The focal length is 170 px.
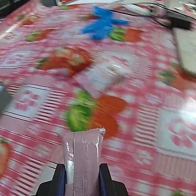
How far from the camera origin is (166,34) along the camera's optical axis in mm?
366

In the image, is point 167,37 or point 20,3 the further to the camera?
point 20,3

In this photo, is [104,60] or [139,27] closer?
[104,60]

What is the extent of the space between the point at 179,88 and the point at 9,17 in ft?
1.816

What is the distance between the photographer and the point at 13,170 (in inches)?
7.27

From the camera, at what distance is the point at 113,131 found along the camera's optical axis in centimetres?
20.8

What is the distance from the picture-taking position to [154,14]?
1.440ft

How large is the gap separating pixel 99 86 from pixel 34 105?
10.8 cm

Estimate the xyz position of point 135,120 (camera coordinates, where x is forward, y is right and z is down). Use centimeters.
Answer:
(21.6, 4.9, 2.9)

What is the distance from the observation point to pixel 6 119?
24.4 centimetres

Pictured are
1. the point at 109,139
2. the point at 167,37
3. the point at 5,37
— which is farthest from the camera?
the point at 5,37

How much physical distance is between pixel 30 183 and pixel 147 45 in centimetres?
33.0

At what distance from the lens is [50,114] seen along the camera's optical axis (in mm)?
239

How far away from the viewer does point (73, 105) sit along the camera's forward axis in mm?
246

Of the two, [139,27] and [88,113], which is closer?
[88,113]

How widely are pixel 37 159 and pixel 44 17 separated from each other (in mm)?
546

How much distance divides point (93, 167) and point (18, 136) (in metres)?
0.163

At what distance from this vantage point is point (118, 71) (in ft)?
0.860

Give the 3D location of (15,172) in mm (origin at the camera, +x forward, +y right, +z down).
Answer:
(183, -108, 95)

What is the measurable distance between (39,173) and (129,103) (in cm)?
15.5

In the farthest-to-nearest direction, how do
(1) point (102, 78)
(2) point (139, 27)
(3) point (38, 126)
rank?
(2) point (139, 27)
(1) point (102, 78)
(3) point (38, 126)

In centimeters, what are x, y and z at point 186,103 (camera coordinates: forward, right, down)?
(22.5, 13.3, 0.4)

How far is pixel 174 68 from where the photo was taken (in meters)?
0.279
